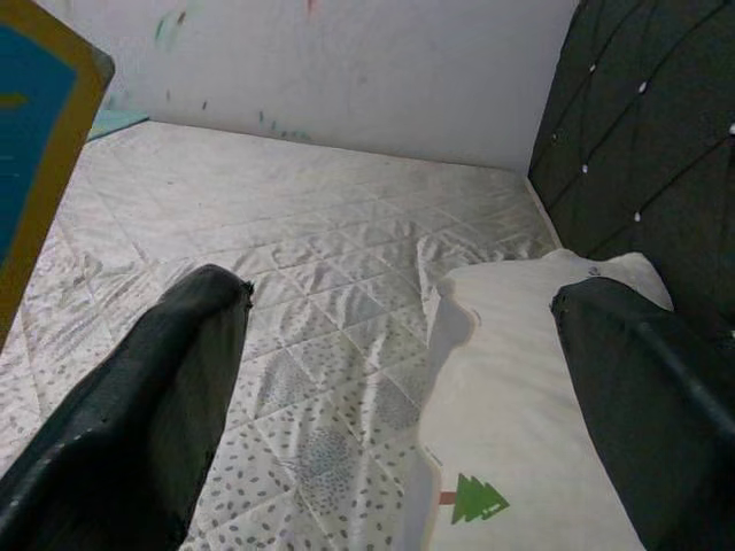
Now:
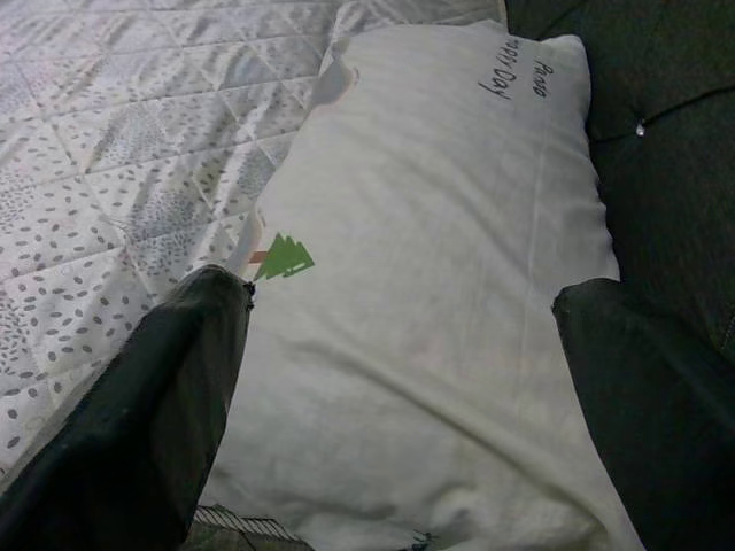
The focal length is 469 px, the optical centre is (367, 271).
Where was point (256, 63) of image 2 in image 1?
[367, 301]
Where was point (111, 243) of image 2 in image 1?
[286, 485]
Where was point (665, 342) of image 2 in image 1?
on the gripper
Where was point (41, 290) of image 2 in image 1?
[238, 540]
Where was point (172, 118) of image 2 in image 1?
[313, 360]
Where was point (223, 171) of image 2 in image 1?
[361, 402]
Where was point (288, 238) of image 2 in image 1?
[473, 478]
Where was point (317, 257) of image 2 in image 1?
[510, 498]
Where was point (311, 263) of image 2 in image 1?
[506, 504]
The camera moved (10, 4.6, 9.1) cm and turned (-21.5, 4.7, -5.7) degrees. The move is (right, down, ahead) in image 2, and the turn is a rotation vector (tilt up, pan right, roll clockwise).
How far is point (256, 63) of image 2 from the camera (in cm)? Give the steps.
Same point in image 1: (367, 301)
Lens distortion: small
Without the rotation = (367, 301) rotated by (21.5, -4.7, 5.7) degrees = (333, 118)
Shift in x = 333 − 256 = 77 px
Pixels from centre = 333 − 367 = -34 px
Depth = (focal length × move right − pixels from centre × move ahead) ÷ shift = (469 × 10 − (-34) × 9.1) ÷ 77 = (4690 − (-309.4)) ÷ 77 = 4999.4 ÷ 77 = 64.9 cm
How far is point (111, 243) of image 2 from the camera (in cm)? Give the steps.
Same point in image 1: (286, 485)
Lens distortion: small
Without the rotation = (286, 485) rotated by (21.5, -4.7, 5.7) degrees = (243, 288)
Shift in x = 243 − 111 = 132 px
Pixels from centre = 243 − 367 = -124 px
Depth = (focal length × move right − pixels from centre × move ahead) ÷ shift = (469 × 10 − (-124) × 9.1) ÷ 132 = (4690 − (-1128.4)) ÷ 132 = 5818.4 ÷ 132 = 44.1 cm
